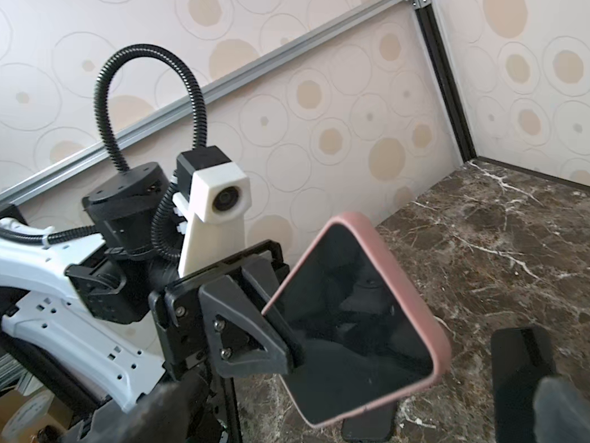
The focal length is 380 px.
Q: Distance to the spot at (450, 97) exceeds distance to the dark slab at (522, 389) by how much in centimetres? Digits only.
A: 45.2
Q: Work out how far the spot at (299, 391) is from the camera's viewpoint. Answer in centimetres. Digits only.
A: 24.7
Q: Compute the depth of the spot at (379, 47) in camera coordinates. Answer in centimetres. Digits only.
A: 82.8
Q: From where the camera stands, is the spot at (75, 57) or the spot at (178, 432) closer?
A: spot at (178, 432)
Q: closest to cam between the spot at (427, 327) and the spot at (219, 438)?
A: spot at (427, 327)
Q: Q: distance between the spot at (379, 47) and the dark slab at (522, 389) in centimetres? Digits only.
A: 69.7
